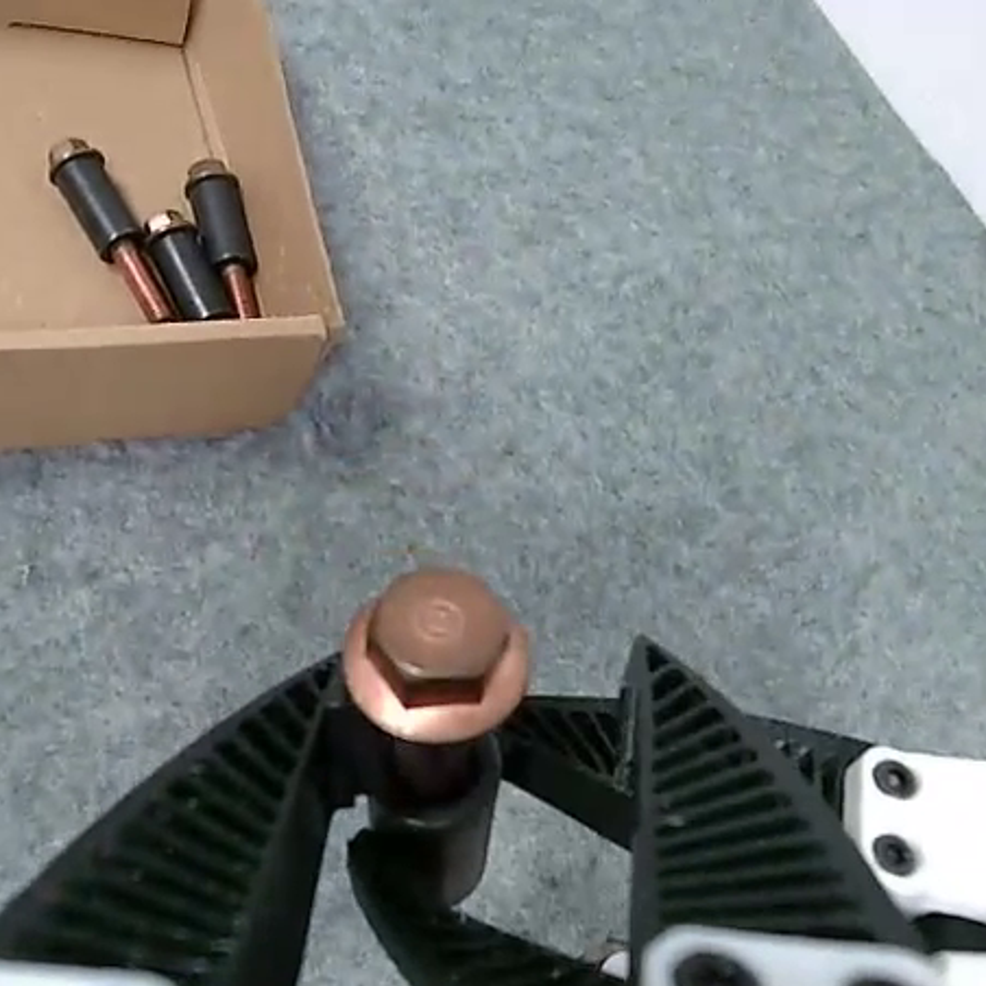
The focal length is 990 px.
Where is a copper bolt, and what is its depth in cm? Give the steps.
Location: (437, 655)
Edges: (371, 722), (501, 602)
Size in pixels = √((501 - 371)² + (722 - 602)²) = 177 px
Actual size ≈ 2.0 cm
Distance = focal length · actual size / size in pixels = 990 · 2.0 / 177 = 11.2 cm
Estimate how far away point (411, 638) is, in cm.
11.2
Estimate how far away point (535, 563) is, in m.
0.377
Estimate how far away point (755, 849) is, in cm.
8.9
